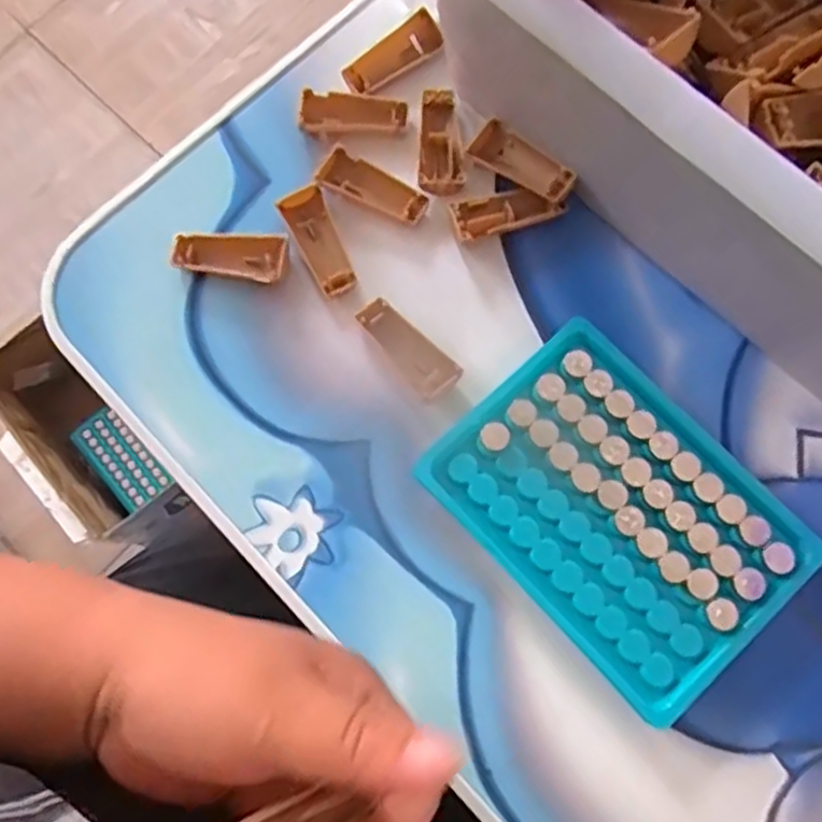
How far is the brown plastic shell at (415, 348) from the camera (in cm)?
32.1
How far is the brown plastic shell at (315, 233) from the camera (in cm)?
33.4
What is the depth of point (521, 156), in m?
0.329
